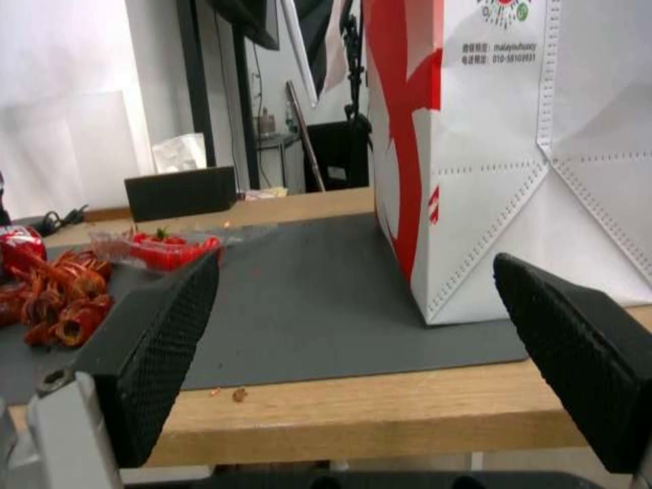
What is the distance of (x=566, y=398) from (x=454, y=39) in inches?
7.29

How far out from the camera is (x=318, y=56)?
4.330ft

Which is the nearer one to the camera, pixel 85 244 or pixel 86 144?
pixel 85 244

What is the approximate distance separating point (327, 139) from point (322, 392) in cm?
267.6

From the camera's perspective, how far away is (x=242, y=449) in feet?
0.630

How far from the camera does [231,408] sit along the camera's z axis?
0.677ft

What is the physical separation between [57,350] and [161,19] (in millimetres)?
839

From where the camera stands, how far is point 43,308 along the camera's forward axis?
33.1 centimetres

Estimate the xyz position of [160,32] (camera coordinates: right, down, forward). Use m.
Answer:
(-0.459, -0.440, 0.893)

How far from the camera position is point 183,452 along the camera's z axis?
0.645 ft

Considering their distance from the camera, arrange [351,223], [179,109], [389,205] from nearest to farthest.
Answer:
1. [389,205]
2. [351,223]
3. [179,109]

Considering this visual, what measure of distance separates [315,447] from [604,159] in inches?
9.68

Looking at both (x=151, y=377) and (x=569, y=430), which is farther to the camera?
(x=569, y=430)

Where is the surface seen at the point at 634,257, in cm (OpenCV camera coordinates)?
(22.8, 0.7, 23.9)

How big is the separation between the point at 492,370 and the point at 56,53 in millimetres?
1073

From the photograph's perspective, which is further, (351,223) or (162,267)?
(351,223)

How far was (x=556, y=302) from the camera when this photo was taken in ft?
0.291

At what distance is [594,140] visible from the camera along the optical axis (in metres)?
0.225

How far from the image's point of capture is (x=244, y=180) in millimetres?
1366

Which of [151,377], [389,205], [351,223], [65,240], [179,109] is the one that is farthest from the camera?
[179,109]

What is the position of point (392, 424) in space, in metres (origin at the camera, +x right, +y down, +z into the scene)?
(0.037, 0.076, 0.183)

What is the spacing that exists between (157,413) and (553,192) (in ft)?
0.867

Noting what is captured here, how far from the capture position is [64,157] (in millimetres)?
870
